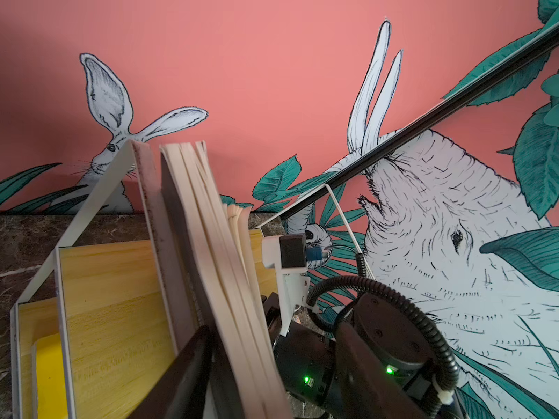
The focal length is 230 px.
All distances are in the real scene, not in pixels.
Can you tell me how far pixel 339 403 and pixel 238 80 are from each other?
380 mm

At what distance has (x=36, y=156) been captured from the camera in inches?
11.72

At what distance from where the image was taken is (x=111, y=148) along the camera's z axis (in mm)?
342

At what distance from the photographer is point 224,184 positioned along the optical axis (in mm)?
590

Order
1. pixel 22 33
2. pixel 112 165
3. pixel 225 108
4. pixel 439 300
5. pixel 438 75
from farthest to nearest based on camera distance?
pixel 439 300 > pixel 438 75 > pixel 225 108 > pixel 22 33 > pixel 112 165

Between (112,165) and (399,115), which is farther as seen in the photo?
(399,115)

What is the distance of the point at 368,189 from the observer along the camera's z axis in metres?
0.823

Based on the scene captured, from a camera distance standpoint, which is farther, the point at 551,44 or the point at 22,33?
the point at 551,44

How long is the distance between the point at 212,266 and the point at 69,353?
0.189m

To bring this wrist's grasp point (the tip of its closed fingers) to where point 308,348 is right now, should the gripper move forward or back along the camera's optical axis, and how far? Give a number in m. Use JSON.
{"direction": "forward", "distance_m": 0.138}

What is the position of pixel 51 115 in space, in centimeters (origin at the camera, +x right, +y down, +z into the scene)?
(-26.6, -10.3, 26.4)

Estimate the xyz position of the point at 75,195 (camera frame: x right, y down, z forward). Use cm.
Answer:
(-34.7, -2.3, 39.0)

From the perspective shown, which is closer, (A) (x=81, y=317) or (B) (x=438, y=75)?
(A) (x=81, y=317)

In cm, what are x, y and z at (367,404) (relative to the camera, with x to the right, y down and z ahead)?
(2.5, 5.2, 7.0)

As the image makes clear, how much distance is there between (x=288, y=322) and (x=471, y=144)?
73.4cm

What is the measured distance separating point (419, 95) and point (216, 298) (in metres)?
0.715

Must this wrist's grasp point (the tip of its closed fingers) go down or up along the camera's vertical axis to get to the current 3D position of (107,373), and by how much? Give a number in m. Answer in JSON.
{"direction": "down", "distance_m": 0.081}

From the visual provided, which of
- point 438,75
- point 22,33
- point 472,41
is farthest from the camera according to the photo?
point 438,75

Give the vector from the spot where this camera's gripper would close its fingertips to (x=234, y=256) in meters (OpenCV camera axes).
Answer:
(-0.016, -0.030, 0.001)

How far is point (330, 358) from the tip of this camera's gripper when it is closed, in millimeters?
167

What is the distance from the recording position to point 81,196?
1.305 feet

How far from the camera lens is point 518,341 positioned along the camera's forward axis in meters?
0.608

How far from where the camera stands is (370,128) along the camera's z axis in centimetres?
66.1

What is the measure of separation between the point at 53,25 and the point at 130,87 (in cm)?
8.3

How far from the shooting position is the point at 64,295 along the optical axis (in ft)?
0.644

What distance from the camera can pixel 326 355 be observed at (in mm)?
232

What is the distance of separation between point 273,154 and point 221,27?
12.42 inches
